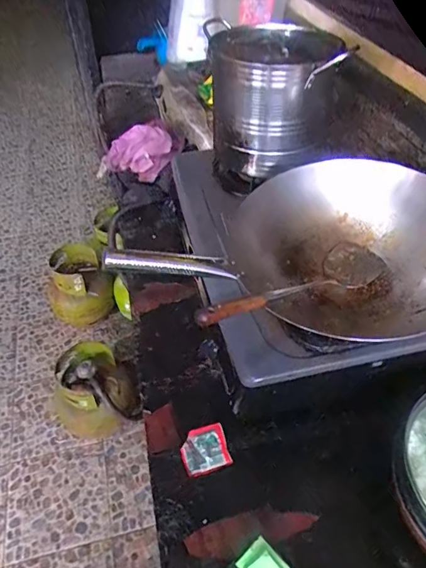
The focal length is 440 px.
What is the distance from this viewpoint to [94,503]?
132.4 cm

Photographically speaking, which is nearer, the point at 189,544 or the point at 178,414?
the point at 189,544

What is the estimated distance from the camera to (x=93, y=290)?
1.68 m

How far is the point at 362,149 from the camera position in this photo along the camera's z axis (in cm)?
109.9

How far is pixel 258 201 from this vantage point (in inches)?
33.33

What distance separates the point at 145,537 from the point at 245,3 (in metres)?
1.64

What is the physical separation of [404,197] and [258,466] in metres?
0.54

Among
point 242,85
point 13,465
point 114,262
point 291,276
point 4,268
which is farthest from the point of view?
point 4,268

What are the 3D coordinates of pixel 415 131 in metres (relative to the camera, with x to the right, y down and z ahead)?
(0.455, -0.345, 1.001)

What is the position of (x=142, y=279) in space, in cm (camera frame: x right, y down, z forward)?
(-17.1, -1.0, 107.3)

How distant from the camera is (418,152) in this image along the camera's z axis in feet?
3.31

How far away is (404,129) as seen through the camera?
1.05 meters

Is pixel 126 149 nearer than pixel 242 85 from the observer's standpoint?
No

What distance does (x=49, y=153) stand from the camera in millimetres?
2679

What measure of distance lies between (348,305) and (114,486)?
98.6 centimetres

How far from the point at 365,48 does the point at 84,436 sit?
1.37 m

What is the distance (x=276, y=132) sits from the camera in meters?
0.99

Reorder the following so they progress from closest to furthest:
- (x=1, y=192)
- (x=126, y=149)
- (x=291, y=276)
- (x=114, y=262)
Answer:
(x=114, y=262) < (x=291, y=276) < (x=126, y=149) < (x=1, y=192)

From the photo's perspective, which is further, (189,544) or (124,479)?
(124,479)

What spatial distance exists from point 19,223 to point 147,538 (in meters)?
1.65

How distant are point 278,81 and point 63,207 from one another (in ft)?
5.41

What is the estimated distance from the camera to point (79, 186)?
2596 millimetres

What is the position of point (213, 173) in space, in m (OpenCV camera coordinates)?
(0.002, -0.269, 1.078)
